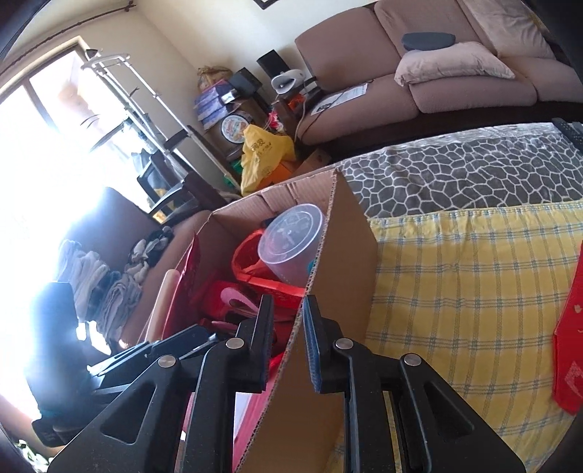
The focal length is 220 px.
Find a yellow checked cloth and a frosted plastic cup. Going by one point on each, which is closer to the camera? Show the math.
Yellow checked cloth: at (472, 288), depth ≈ 18.3 cm
Frosted plastic cup: at (288, 245), depth ≈ 23.4 cm
Comparison: 18.3 < 23.4
Closer: yellow checked cloth
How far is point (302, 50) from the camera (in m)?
1.115
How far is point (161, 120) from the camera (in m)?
1.268
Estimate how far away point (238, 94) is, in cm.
139.4
